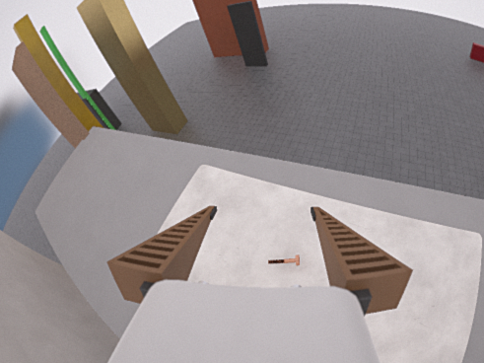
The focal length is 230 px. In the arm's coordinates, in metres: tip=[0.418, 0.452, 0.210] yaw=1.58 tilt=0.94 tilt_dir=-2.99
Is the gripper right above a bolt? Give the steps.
Bolt: at (286, 260)
Going straight down, the gripper lands at: (298, 271)
Gap right in the image ≈ -0.018 m
Gap up in the image ≈ 0.017 m
Image right, in the arm's axes = (cos(yaw), sin(yaw)) = (cos(1.58), sin(1.58)) = (-0.009, 1.000)
Image up, in the arm's axes = (-sin(yaw), cos(yaw)) = (-1.000, -0.009)
Move = gap right × image right + gap up × image up = -0.018 × (-0.009, 1.000) + 0.017 × (-1.000, -0.009) = (-0.017, -0.018) m
New position = tip + move = (0.418, 0.452) + (-0.017, -0.018) = (0.401, 0.434) m
Distance to move = √((-0.017)² + (-0.018)²) = 0.025 m
Lined up (within 0.02 m)? 0.025 ≥ 0.02, so no
